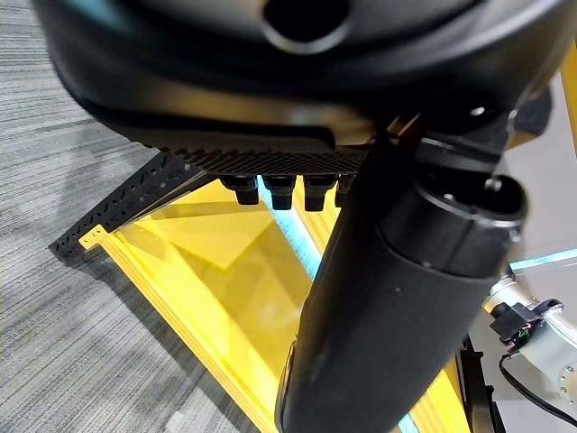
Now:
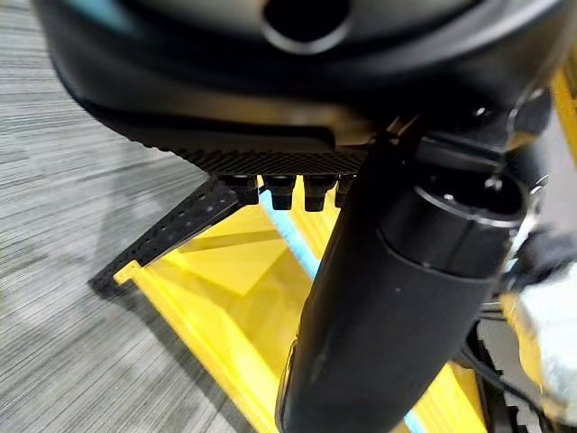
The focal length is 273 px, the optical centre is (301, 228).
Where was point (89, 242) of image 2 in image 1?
[50, 201]
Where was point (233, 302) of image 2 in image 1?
[214, 276]
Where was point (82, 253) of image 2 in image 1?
[42, 214]
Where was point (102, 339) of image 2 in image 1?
[67, 309]
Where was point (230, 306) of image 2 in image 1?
[211, 278]
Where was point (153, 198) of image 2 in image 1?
[124, 156]
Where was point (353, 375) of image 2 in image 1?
on the gripper
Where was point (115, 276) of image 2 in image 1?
[80, 241]
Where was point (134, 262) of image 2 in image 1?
[100, 226]
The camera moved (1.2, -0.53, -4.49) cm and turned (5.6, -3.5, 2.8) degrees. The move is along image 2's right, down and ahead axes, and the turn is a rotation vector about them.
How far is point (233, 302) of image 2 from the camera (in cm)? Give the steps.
In image 1: (214, 276)
Lens distortion: small
With the camera's turn undone = (214, 276) rotated by (-5.6, 3.5, -2.8) degrees = (233, 307)
Parallax in y = 307 − 302 = 5 px, too small to triangulate
Depth by eye ≈ 65.5 cm
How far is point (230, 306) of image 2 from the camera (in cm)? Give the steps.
In image 1: (211, 278)
Lens distortion: small
With the camera's turn undone = (211, 278) rotated by (-5.6, 3.5, -2.8) degrees = (230, 309)
Parallax in y = 309 − 306 = 3 px, too small to triangulate
Depth by eye ≈ 64.3 cm
